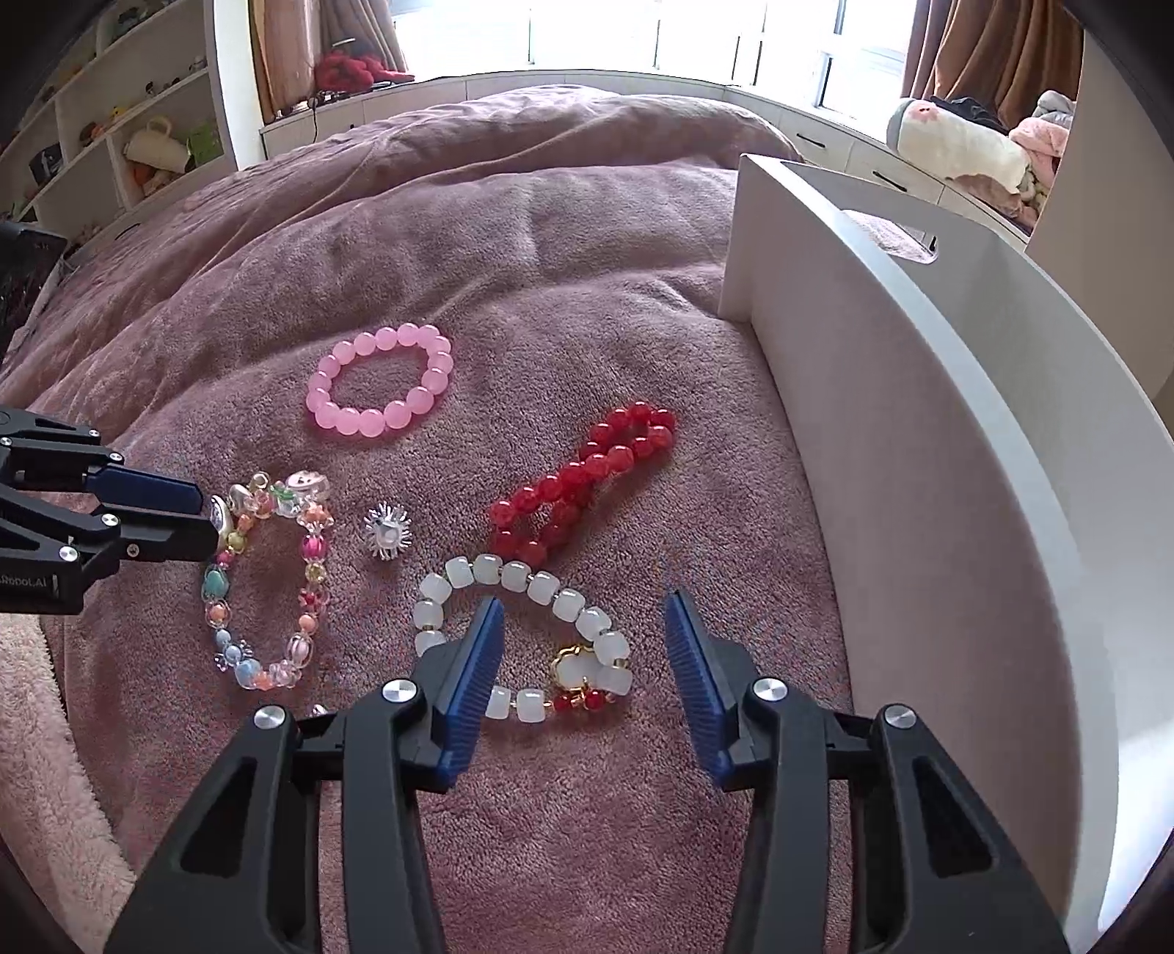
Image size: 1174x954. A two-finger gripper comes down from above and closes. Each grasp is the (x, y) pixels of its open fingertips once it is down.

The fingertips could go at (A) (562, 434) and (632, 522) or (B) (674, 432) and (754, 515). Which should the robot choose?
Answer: A

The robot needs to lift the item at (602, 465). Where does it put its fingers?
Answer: [[566, 451], [608, 509]]

